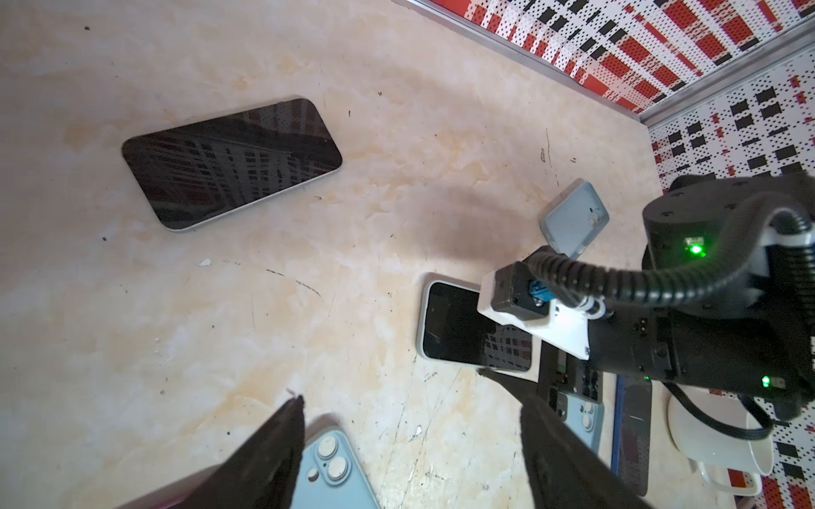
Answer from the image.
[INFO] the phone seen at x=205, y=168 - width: 2.8 inches.
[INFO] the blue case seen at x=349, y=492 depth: 8.9 inches.
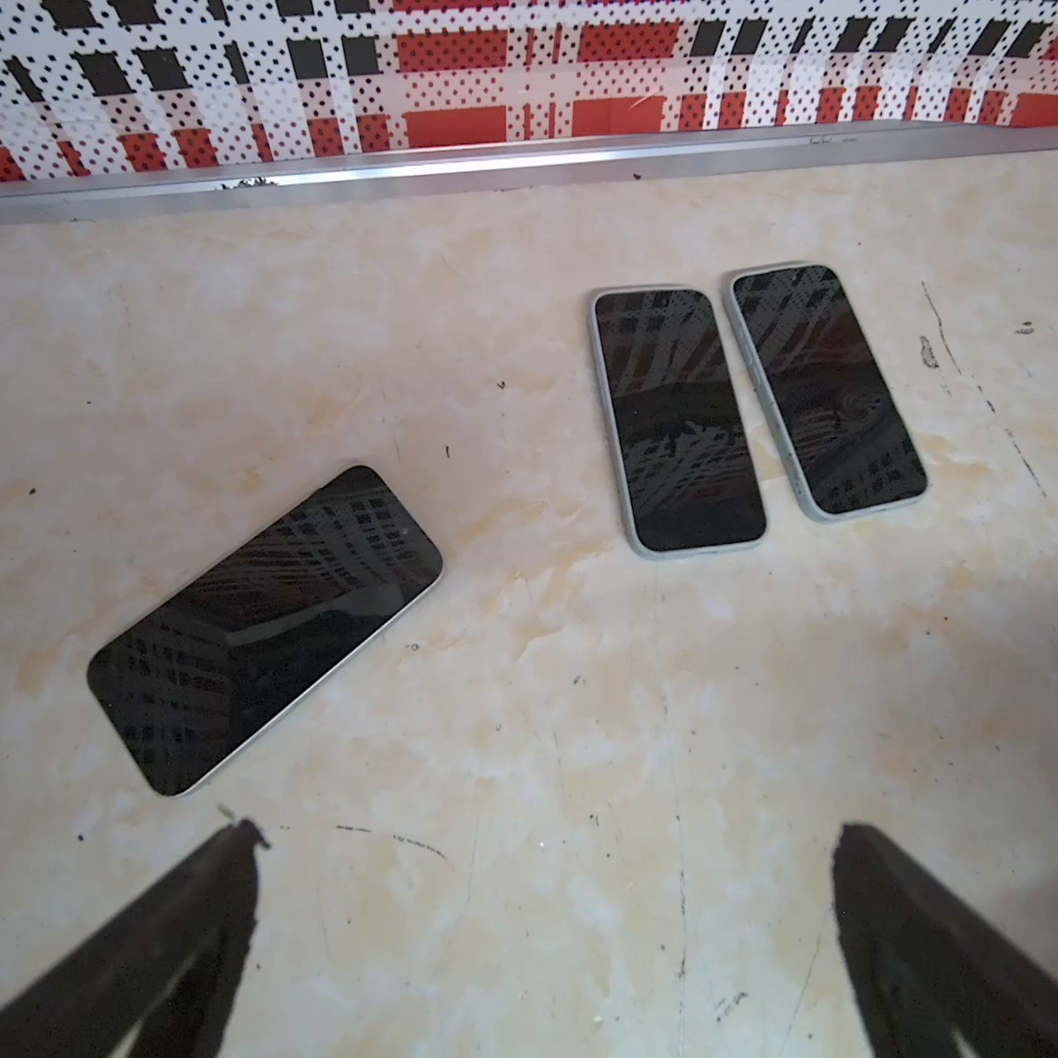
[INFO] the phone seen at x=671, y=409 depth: 12.6 inches.
